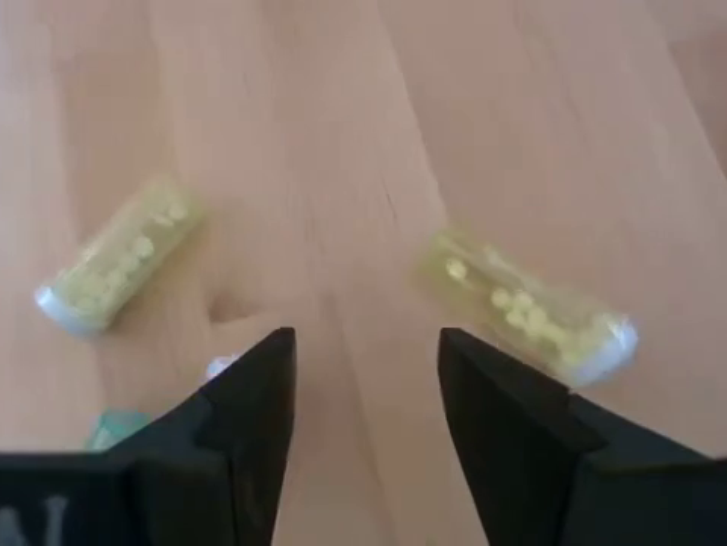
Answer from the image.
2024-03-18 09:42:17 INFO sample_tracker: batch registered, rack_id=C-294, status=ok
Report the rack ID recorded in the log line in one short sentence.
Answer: The rack ID is C-294.
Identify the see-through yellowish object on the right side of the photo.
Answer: It is a small vial with a whitish cap and small round pieces inside.
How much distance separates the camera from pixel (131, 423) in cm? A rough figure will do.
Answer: 17 cm
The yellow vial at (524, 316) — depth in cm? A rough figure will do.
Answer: 17 cm
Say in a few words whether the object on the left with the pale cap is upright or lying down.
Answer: Lying on its side
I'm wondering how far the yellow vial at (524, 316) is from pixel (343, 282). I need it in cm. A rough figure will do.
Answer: 6 cm
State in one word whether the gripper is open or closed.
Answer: Open
